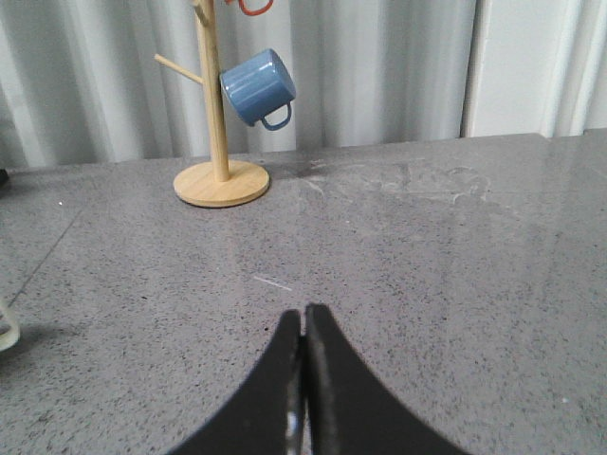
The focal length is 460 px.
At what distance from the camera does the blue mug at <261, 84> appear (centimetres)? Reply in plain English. I'd say 51.8 centimetres.
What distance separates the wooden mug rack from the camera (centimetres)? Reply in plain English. 59.8 centimetres.
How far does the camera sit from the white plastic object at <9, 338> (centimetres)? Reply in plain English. The white plastic object at <9, 338> sits about 34.9 centimetres away.
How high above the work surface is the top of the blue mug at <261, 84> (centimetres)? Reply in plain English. It reaches 16.7 centimetres.
